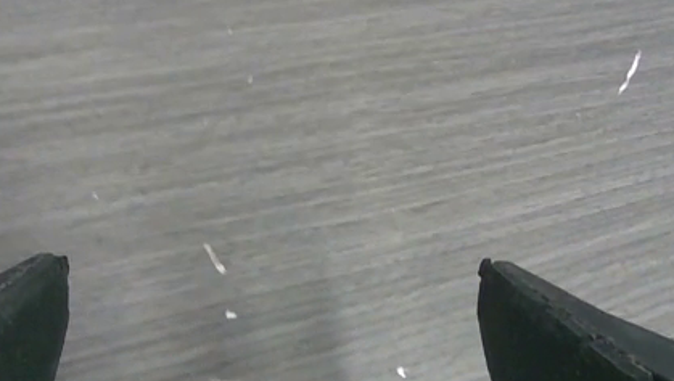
**closer one? the point at (444, 229) / the point at (620, 118)**
point at (444, 229)

**Estimate the distance that separates the point at (174, 15) and the point at (620, 118). Report lengths in centimeters. No need to be exact.**
17

**Would you say the point at (555, 179) lies more than 10 cm from where the camera is? Reply YES or NO.**
YES

**Of the two, the point at (242, 307) and the point at (575, 354), which is closest to the camera?**
point at (575, 354)

**Quick one: depth of the point at (349, 159)? Report lengths in centimeters. No need to be exact.**
24

